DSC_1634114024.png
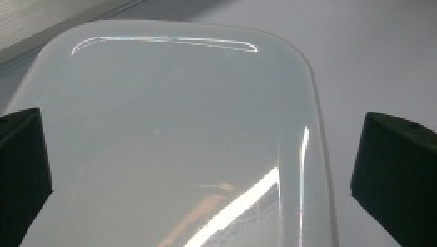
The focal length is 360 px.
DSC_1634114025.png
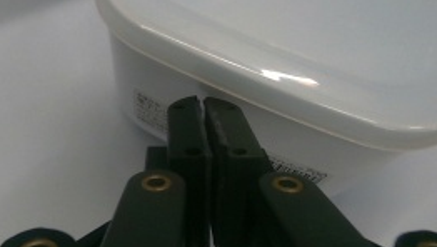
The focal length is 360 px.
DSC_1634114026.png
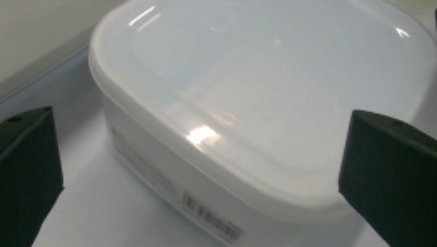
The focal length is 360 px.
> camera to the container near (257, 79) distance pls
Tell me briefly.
14.0 centimeters.
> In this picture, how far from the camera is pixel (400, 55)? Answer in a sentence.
I'd say 15.4 centimeters.
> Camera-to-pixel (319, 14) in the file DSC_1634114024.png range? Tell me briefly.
Around 28.7 centimeters.
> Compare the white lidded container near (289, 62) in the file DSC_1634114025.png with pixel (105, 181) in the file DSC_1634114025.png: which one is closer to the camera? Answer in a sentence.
The white lidded container near (289, 62) in the file DSC_1634114025.png is closer to the camera.
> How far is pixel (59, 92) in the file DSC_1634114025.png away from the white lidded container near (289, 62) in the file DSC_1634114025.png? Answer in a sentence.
They're about 10.4 centimeters apart.
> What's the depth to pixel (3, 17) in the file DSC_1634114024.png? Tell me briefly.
24.1 centimeters or so.
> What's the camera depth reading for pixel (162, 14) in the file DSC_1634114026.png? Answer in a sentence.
The camera is 14.7 centimeters from pixel (162, 14) in the file DSC_1634114026.png.
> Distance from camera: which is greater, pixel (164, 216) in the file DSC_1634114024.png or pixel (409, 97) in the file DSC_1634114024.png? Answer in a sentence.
The farther one is pixel (409, 97) in the file DSC_1634114024.png.
